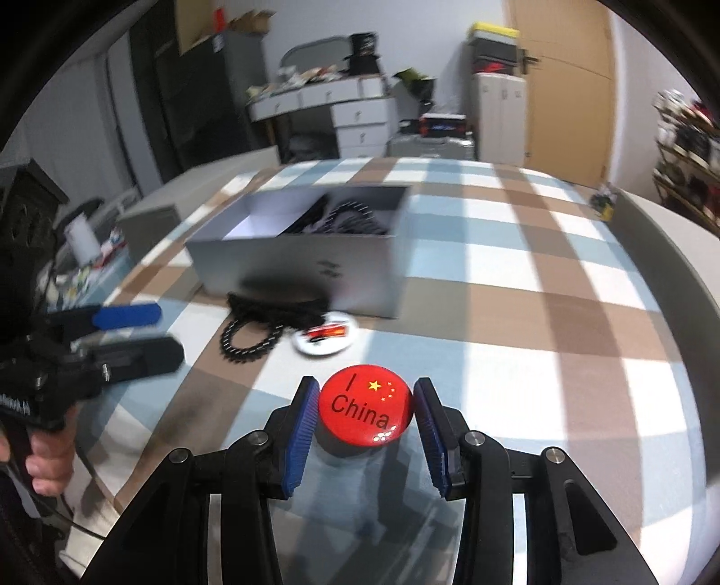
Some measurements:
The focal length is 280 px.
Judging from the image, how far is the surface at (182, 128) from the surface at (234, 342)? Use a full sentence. The real-world distance between the surface at (182, 128) and the surface at (234, 342) is approximately 257 centimeters.
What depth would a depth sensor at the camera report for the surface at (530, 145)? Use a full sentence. In camera coordinates, the surface at (530, 145) has a depth of 153 centimeters.
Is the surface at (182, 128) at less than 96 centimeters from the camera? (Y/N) N
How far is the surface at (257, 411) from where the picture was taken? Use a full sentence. The camera is separated from the surface at (257, 411) by 15 centimeters.
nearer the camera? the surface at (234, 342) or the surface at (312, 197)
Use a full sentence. Measured from the camera, the closer of the surface at (234, 342) and the surface at (312, 197) is the surface at (234, 342).
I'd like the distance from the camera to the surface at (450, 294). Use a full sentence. Judging by eye, the surface at (450, 294) is 20 centimeters from the camera.
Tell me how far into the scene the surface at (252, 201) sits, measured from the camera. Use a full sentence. The surface at (252, 201) is at a depth of 26 centimeters.
